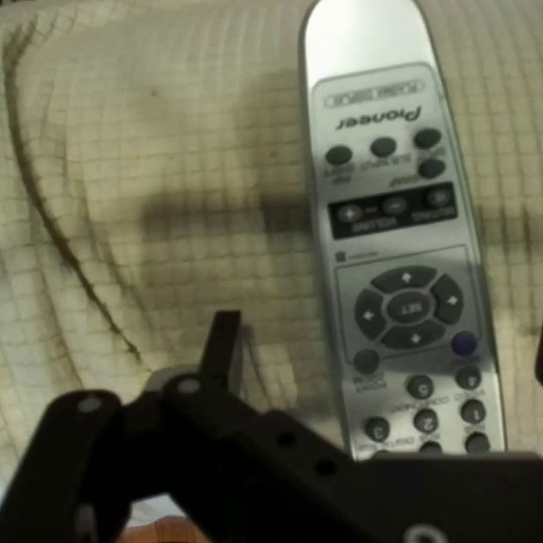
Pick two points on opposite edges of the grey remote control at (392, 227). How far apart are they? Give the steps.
Physical size ≈ 4.3 cm
Endpoints: (316, 238), (472, 216)
Size in pixels = √((472 - 316)² + (238 - 216)²) = 158 px
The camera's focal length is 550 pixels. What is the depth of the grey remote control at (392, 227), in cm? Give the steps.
Depth = focal length · physical size / size in pixels = 550 · 4.3 / 158 = 15.0 cm
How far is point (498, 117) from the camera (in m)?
0.176
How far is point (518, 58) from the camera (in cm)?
18.4
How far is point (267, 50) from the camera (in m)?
0.190
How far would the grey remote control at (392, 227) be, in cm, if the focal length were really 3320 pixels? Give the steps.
Depth = focal length · physical size / size in pixels = 3320 · 4.3 / 158 = 90.4 cm
